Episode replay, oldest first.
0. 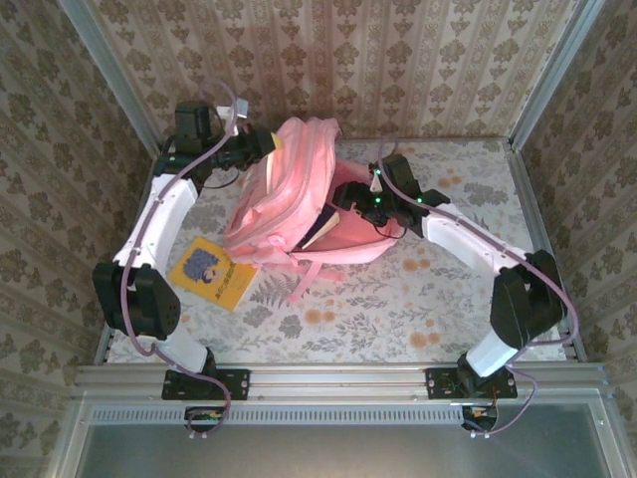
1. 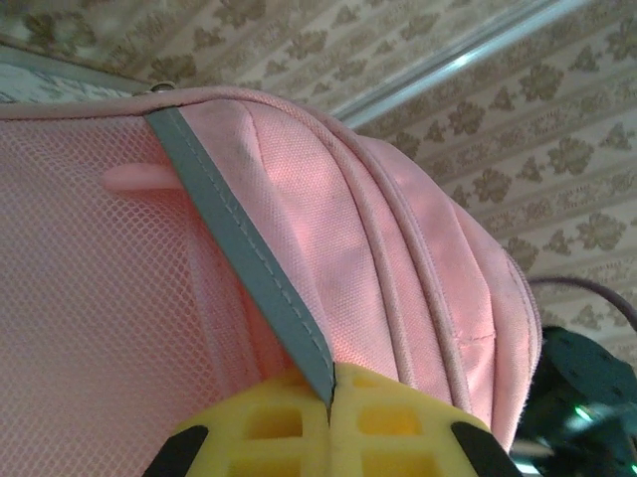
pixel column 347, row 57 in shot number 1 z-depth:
0.649 metres
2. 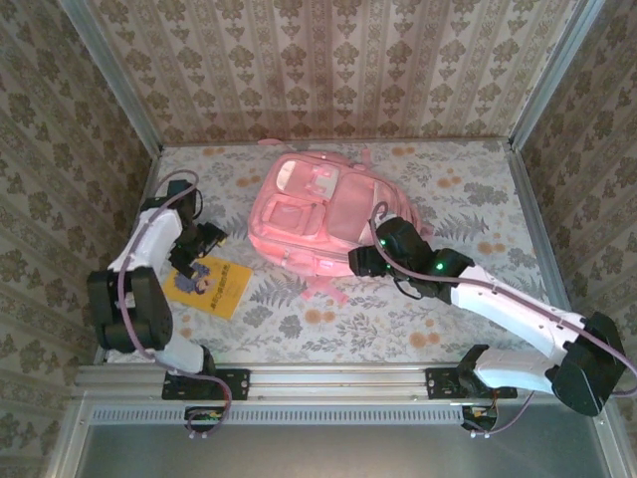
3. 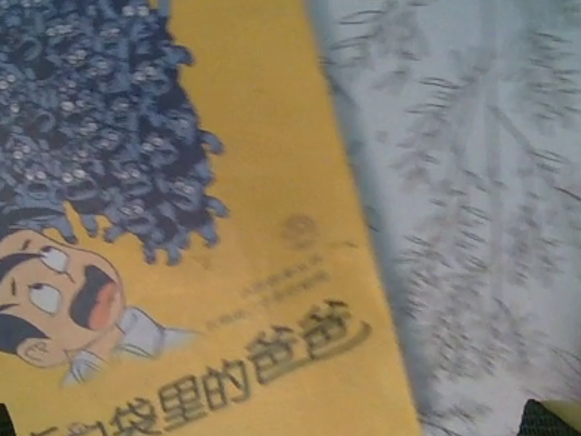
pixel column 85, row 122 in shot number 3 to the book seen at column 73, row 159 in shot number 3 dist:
0.010 metres
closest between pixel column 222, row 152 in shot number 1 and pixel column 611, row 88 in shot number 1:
pixel column 222, row 152 in shot number 1
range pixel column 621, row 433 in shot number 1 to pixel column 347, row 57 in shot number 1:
0.608 metres
